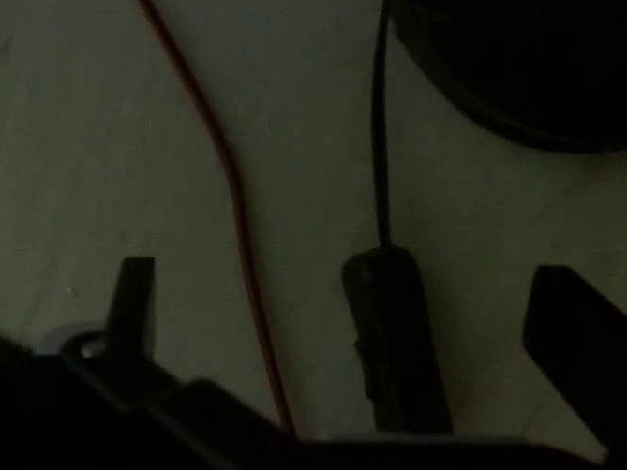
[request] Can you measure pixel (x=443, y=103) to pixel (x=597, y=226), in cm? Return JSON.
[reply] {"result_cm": 5.6}
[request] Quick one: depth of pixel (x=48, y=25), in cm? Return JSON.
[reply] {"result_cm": 17.5}
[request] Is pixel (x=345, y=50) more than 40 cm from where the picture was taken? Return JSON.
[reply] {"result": false}
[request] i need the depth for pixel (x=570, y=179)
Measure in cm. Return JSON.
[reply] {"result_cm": 20.1}
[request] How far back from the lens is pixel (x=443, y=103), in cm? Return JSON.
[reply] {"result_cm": 19.3}
